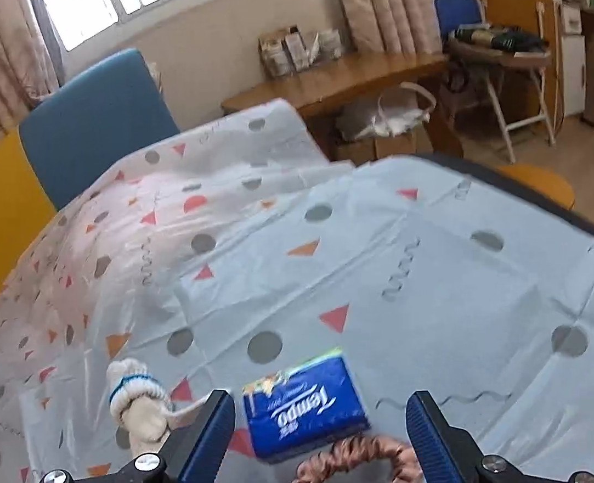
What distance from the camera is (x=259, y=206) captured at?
449 millimetres

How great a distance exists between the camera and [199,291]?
0.34 m

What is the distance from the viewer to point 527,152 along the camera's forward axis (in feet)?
4.03

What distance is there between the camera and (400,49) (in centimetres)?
103.8

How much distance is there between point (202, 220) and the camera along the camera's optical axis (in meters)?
0.43

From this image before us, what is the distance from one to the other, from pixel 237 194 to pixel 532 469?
17.77 inches

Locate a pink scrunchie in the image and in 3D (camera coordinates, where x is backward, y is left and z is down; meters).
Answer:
(360, 476), at (-0.160, -0.036, 0.136)

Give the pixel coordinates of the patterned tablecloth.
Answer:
[492, 317]

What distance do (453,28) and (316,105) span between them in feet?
3.33

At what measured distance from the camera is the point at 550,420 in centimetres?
13.8

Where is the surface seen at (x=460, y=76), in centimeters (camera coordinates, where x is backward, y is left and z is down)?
(-118.9, -66.3, -73.4)

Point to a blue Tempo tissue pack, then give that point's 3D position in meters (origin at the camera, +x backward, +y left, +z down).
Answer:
[303,410], at (-0.181, -0.003, 0.099)

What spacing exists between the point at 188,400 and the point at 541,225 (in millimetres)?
355

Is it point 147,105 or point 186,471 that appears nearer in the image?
point 186,471

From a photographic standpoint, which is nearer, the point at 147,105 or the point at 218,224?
the point at 218,224

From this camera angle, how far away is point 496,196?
1.011 ft

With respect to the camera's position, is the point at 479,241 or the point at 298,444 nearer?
the point at 298,444

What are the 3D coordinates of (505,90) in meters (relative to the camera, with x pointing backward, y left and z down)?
(-1.340, -1.004, -0.814)

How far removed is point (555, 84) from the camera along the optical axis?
3.765 ft

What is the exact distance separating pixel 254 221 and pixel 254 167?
0.20 meters

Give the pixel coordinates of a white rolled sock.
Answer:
(138, 405)
